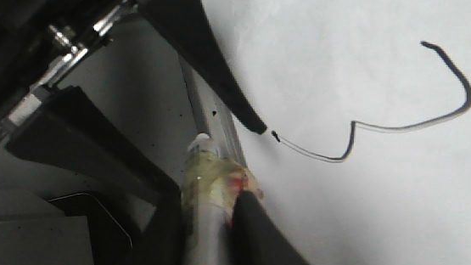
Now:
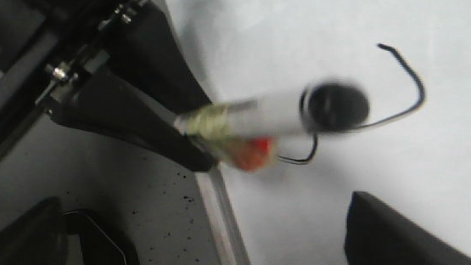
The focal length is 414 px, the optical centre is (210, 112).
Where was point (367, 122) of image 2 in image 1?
[411, 123]
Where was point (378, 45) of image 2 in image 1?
[421, 43]
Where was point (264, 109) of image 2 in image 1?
moved
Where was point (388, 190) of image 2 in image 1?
[426, 194]
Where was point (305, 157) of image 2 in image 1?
[340, 156]
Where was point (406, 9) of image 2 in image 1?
[455, 6]
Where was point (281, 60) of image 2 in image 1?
[315, 54]
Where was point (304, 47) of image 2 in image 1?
[341, 42]
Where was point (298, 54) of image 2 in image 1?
[334, 48]
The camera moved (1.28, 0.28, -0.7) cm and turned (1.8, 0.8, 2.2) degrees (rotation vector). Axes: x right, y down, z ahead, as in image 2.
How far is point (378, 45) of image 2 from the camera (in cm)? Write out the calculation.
Match in image 1: (421, 43)
Lens distortion: small
With the camera's turn undone = (421, 43) rotated by (-1.8, -0.8, -2.2) degrees = (410, 49)
Disparity in x = 410 - 378 = 32 px
Pixels from centre = 410 - 210 = 200 px
Depth = (focal length * move right - pixels from centre * move ahead) / disparity = (414 * 1.28 - 200 * (-0.7)) / 32 = (529.92 - (-140)) / 32 = 669.92 / 32 = 20.9 cm
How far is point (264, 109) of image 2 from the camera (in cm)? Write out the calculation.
Match in image 1: it moved, so can't triangulate
Depth ~ 13.5 cm
